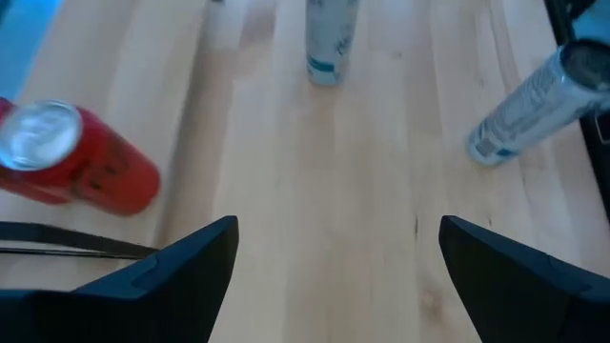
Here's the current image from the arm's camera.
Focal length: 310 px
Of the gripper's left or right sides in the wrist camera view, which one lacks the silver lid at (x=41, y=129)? right
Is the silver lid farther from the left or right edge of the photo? right
